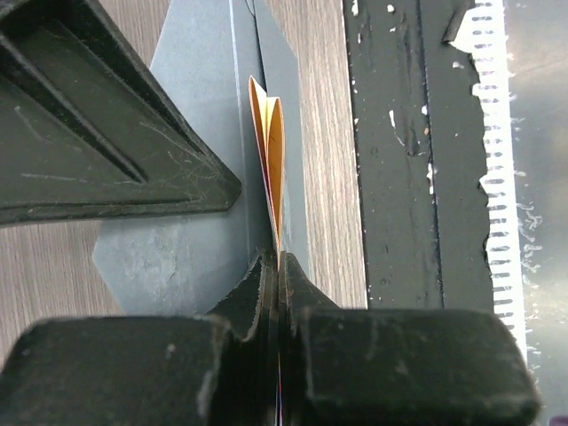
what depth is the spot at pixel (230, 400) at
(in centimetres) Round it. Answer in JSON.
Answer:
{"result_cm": 4}
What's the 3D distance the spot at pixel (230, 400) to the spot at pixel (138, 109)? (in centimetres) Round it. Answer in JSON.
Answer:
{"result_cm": 9}
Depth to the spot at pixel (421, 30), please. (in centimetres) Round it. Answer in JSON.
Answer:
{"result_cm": 28}
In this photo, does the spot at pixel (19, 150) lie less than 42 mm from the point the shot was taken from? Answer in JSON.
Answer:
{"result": false}
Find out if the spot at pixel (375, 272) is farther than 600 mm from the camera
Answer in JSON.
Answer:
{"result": false}
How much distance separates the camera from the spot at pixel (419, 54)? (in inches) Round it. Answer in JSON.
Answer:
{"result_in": 11}
